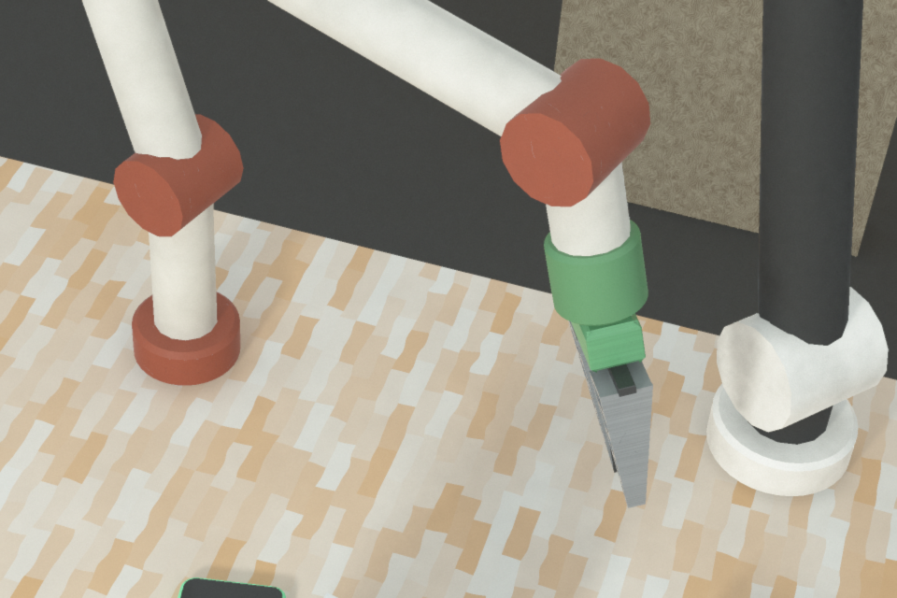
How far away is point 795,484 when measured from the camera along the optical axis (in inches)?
52.35

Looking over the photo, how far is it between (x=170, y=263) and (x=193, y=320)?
0.059 m

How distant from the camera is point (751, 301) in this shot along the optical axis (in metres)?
2.857

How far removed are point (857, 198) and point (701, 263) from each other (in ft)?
0.855

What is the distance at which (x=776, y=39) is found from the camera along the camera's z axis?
117.2 centimetres

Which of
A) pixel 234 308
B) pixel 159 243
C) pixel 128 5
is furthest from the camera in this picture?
pixel 234 308

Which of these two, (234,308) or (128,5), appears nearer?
(128,5)

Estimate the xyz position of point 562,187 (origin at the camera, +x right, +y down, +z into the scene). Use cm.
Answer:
(6.5, -6.3, 105.0)

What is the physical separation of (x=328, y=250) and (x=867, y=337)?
452mm

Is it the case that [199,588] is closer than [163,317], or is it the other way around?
[199,588]

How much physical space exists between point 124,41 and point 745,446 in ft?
1.707

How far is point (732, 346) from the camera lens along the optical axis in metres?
1.308

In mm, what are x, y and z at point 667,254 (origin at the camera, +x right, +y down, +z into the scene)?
(347, -70, 2925)

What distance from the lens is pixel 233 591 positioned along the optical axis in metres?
1.239

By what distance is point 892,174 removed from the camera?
3112mm

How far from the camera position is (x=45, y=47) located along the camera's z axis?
10.588 feet

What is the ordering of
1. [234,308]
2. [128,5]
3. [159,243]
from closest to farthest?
[128,5], [159,243], [234,308]

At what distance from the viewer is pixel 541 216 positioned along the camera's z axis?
2975mm

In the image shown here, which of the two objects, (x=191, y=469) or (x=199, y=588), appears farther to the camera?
(x=191, y=469)

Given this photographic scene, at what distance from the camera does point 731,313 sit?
2.833 meters

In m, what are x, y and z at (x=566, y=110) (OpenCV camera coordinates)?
(0.066, -0.105, 1.031)

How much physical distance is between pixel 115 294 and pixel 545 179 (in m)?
0.515

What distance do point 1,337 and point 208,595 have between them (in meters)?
0.305
